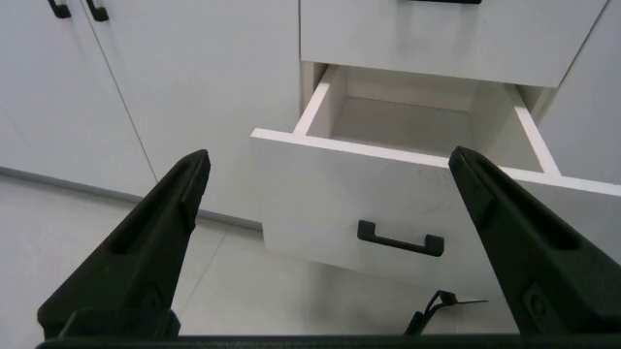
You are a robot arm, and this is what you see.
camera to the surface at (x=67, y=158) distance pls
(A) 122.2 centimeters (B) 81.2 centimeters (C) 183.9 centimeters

B

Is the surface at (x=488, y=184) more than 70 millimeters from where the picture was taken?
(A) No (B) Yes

B

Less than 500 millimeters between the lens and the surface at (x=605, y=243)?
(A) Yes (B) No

A

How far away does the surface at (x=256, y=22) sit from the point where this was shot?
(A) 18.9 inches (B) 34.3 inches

A

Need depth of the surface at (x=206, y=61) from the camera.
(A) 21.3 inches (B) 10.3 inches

A

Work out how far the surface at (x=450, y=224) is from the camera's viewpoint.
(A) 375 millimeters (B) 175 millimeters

A

